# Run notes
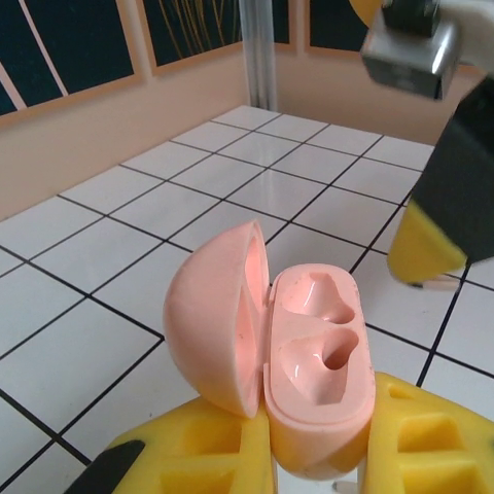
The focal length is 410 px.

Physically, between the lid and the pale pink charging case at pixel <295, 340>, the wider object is the pale pink charging case.
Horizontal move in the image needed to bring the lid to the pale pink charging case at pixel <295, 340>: right.
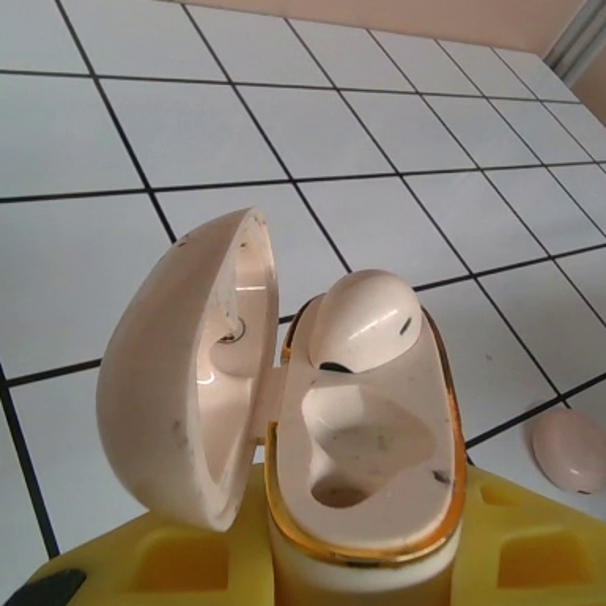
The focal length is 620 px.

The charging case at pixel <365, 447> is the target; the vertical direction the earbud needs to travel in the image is down.
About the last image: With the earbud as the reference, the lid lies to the left in the picture.
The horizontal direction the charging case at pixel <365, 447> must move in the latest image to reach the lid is left.
